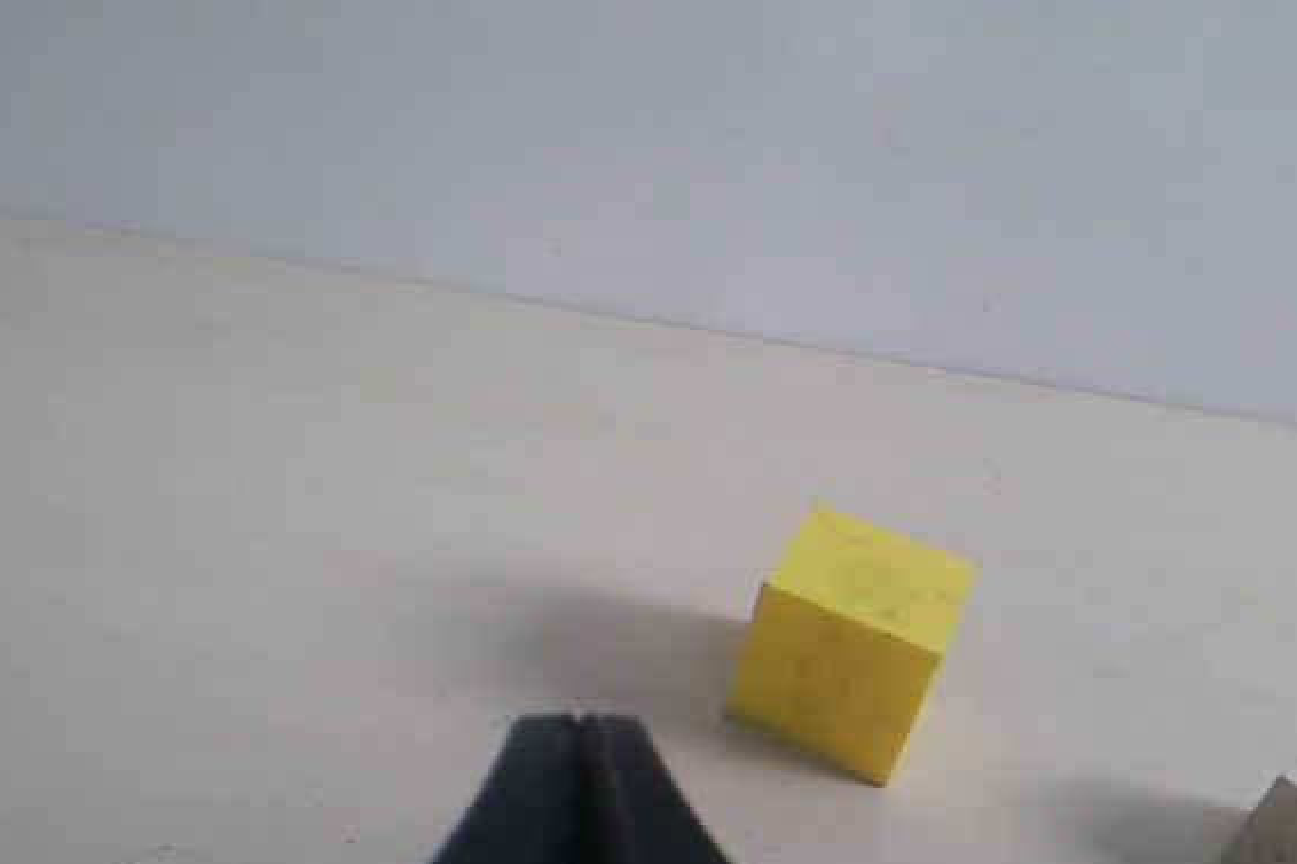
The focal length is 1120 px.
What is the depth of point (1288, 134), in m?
0.60
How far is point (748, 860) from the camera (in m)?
0.35
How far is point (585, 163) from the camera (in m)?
0.63
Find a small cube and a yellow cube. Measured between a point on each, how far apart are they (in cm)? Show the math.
Small cube: pixel (1270, 849), depth ≈ 36.9 cm
Yellow cube: pixel (858, 613), depth ≈ 36.1 cm
Difference in the image plane ≈ 15.5 cm
Depth difference = 36.9 - 36.1 = 0.8 cm
Distance = sqrt(difference in the image plane^2 + depth difference^2) = sqrt(15.5^2 + 0.8^2) = 15.5 cm
